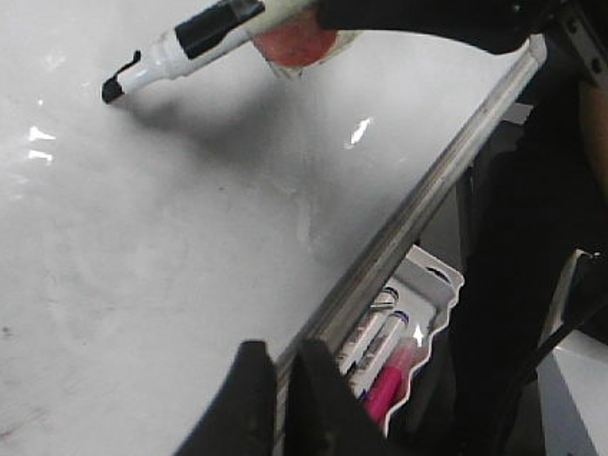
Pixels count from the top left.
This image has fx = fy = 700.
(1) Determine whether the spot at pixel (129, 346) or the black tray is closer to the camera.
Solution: Can't see any black tray
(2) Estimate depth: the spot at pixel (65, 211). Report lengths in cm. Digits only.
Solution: 20.9
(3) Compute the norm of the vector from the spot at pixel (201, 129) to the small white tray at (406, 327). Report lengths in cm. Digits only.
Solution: 34.1
